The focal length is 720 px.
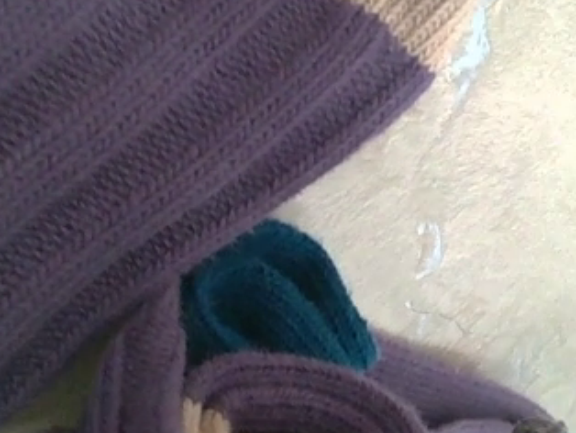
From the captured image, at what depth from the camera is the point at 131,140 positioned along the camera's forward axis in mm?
89

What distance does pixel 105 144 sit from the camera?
88 millimetres

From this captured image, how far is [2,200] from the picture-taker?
0.271 feet

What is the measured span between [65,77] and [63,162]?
0.40 inches

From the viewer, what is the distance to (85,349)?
0.327 feet

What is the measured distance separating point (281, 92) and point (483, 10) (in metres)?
0.054

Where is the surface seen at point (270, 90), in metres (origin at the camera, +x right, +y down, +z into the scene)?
(-0.002, -0.017, 0.098)

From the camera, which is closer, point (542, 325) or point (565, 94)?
point (565, 94)

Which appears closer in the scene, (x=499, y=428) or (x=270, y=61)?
(x=270, y=61)

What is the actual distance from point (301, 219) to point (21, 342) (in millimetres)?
51

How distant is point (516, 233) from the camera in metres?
0.172

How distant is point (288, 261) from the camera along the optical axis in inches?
4.48

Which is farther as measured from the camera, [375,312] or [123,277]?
[375,312]

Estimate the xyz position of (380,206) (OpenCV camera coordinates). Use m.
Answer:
(0.018, -0.002, 0.136)

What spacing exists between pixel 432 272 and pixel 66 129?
9.5 cm

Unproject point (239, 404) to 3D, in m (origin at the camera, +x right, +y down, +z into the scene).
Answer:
(-0.006, 0.024, 0.091)

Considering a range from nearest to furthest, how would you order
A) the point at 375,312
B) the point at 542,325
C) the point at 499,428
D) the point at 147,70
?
the point at 147,70 < the point at 375,312 < the point at 499,428 < the point at 542,325

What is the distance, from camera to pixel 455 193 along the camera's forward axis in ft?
0.491

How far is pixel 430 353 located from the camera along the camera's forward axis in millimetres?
169

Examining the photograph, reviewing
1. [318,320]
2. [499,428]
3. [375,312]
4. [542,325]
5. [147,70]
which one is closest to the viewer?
[147,70]

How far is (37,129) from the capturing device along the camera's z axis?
0.268ft

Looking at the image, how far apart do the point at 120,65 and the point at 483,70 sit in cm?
8.0

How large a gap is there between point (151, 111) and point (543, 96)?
0.100m
